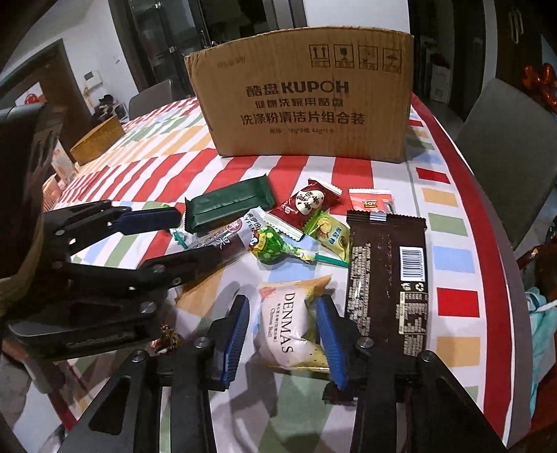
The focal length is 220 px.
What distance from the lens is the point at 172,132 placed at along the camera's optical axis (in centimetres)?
41.9

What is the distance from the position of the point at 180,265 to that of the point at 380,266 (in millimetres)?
116

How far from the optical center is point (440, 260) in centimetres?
13.4

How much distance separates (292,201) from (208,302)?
101mm

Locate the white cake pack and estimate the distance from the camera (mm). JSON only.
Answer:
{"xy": [290, 327], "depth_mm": 100}

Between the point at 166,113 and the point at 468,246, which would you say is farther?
the point at 166,113

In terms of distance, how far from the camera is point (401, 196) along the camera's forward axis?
0.182 meters

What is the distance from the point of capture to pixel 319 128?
0.211 meters

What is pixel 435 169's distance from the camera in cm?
20.0

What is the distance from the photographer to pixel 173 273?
0.340ft

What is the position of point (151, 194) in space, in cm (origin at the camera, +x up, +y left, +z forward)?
(4.6, 17.3, 26.4)

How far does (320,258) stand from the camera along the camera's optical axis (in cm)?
15.2

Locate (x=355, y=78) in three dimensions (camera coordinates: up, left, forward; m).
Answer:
(0.133, -0.067, 0.155)

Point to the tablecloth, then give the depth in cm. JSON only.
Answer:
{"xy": [455, 259], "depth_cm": 13.1}

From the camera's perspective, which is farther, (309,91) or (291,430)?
(309,91)

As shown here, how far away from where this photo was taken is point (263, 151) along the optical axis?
257 mm

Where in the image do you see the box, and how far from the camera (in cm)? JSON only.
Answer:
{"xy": [308, 98], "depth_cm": 18.7}

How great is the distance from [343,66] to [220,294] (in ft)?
0.701

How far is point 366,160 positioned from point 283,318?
0.641 feet

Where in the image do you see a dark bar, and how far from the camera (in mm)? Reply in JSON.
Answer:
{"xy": [387, 274], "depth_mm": 115}
